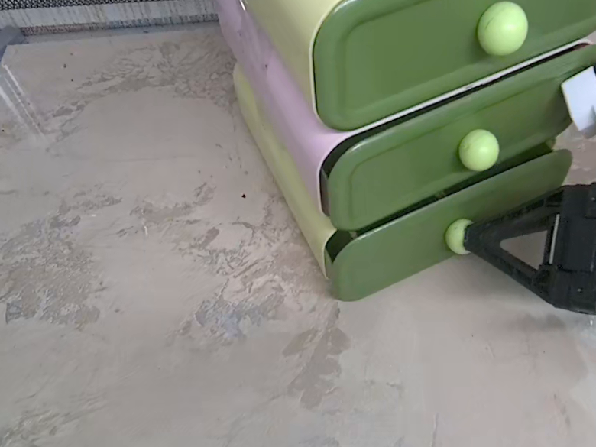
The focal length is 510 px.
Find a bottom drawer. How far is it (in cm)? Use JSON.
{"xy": [396, 263], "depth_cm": 37.5}
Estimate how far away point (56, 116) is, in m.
0.51
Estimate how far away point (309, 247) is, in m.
0.42
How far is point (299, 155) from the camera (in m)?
0.31
